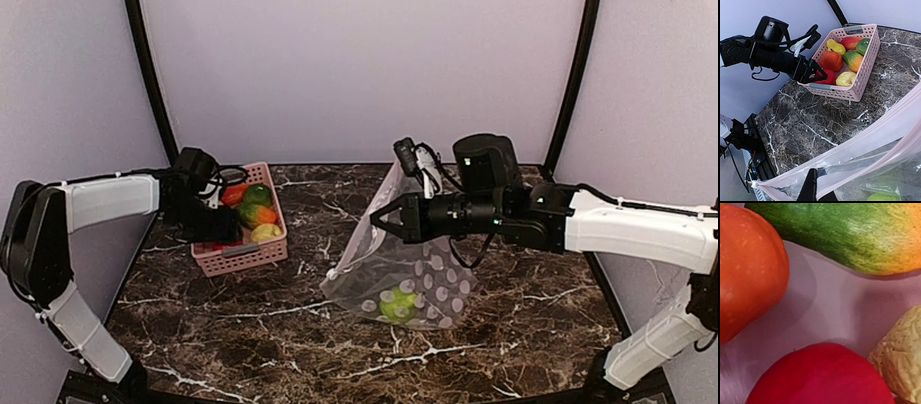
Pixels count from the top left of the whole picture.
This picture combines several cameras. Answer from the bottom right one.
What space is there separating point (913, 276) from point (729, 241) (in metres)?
0.13

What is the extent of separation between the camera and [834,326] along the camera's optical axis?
0.513 feet

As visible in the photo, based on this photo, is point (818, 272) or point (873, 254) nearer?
point (873, 254)

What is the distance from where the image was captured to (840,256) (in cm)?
12.9

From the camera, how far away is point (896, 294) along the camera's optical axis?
0.534 ft

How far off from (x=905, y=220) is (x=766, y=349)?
11.3 cm

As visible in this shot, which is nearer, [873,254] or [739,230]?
[739,230]

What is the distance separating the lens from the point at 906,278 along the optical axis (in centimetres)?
16.4

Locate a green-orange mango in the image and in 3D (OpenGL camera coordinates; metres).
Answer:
(852, 213), at (0.016, 0.044, -0.110)

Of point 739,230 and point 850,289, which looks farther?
point 850,289

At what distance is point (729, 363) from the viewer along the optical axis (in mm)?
147

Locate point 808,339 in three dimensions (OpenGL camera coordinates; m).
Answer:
(-0.008, -0.023, -0.154)

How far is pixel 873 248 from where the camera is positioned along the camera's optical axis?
0.12 m

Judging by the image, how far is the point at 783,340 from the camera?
152 mm

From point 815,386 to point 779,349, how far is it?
69mm

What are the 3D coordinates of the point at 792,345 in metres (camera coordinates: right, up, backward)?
(-0.018, -0.027, -0.152)

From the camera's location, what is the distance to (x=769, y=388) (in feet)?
0.29

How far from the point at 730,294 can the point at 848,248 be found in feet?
0.22
